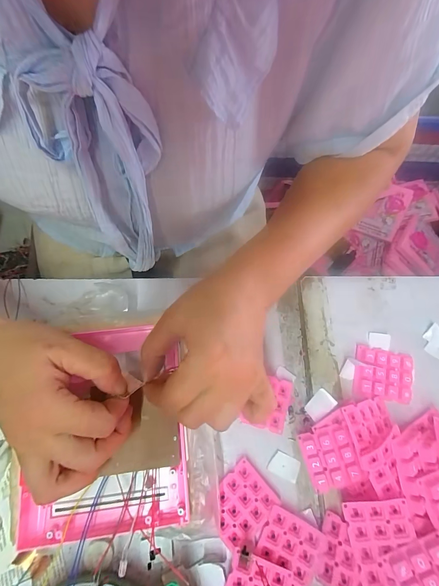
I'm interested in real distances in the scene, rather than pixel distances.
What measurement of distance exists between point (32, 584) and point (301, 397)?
0.286 metres

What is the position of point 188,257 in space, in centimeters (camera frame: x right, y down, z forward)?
(-4.3, -4.9, 39.5)

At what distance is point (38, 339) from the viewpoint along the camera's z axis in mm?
200

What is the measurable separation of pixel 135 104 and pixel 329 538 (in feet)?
1.205

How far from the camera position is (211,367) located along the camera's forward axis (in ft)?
0.608

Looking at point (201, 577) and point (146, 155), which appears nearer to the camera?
point (146, 155)

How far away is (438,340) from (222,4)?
35.3 centimetres

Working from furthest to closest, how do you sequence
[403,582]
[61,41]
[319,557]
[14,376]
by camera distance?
[319,557] → [403,582] → [14,376] → [61,41]

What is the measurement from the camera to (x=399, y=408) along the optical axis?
293 millimetres

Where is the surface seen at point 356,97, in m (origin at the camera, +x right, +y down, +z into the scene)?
(0.096, -0.137, 0.199)

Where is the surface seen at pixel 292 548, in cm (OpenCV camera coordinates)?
(6.4, 22.4, 25.0)

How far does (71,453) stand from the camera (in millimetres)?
193

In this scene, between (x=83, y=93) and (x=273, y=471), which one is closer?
(x=83, y=93)

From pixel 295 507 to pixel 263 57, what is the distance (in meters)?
0.357

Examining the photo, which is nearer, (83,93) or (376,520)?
(83,93)

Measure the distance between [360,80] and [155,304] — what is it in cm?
26.2

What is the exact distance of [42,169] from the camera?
0.679 ft

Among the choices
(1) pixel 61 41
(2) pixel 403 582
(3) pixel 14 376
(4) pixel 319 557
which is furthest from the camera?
(4) pixel 319 557

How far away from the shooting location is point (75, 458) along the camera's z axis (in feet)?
0.635

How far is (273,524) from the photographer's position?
0.838 ft

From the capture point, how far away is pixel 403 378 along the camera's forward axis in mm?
291

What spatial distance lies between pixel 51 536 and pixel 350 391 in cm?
28.8

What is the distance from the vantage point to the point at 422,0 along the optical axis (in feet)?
0.510
